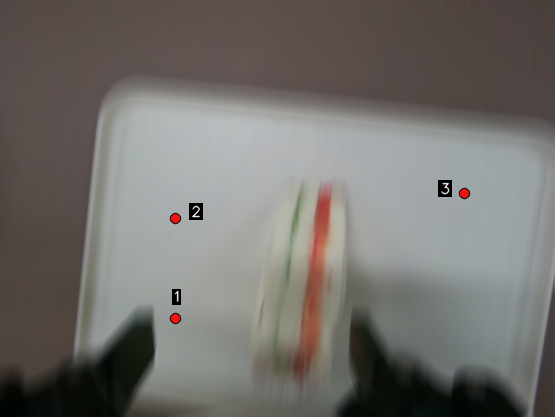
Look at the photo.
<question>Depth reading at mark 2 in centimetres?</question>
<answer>approx. 29.1 centimetres</answer>
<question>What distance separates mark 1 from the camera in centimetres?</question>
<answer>approx. 29.3 centimetres</answer>
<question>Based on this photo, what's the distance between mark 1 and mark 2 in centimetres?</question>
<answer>approx. 8.8 centimetres</answer>
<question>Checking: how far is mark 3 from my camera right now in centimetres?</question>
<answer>approx. 26.9 centimetres</answer>
